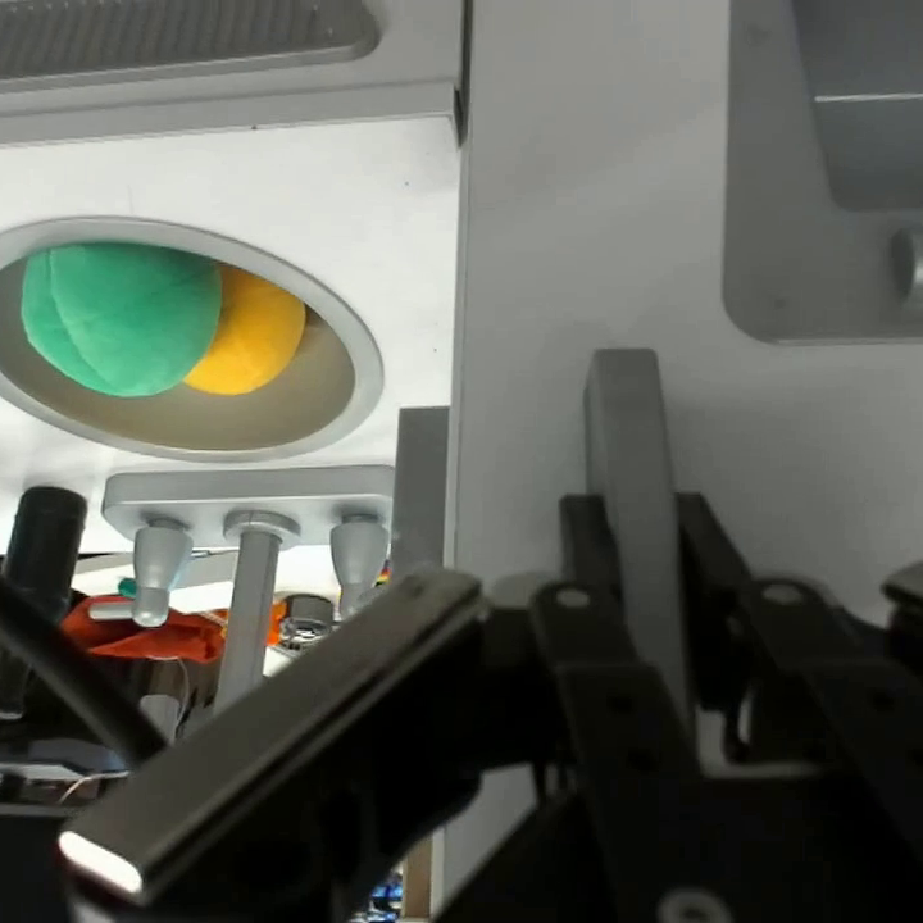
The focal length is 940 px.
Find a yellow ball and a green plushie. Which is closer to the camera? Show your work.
Yellow ball: at (260, 318), depth ≈ 36.2 cm
Green plushie: at (123, 299), depth ≈ 30.9 cm
Comparison: 30.9 < 36.2
Closer to the camera: green plushie
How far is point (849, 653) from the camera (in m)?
0.111
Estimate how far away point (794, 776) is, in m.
0.096
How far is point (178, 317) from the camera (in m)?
0.322
